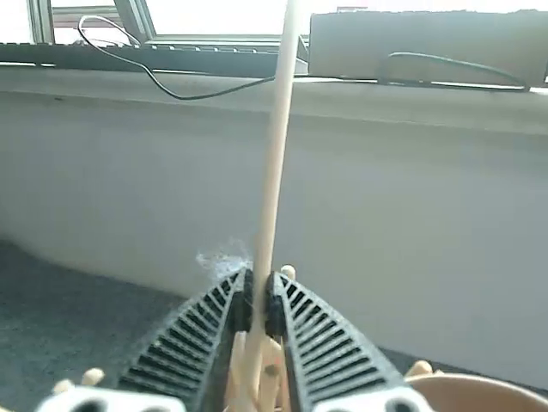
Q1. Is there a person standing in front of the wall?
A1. No, nobody is visible in front of the wall.

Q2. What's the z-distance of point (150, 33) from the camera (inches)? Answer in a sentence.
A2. The depth of point (150, 33) is 32.1 in.

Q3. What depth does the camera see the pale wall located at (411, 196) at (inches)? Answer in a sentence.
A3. The range from the camera to the pale wall located at (411, 196) is 14.0 in.

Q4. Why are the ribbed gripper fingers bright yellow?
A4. They're not yellow; they're dark grey or black.

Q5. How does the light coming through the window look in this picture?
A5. Very bright and overexposed.

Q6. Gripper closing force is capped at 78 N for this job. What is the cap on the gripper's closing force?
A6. 78 N

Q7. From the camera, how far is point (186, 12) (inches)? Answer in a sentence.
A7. Along the camera's viewing axis, point (186, 12) is 31.0 in out.

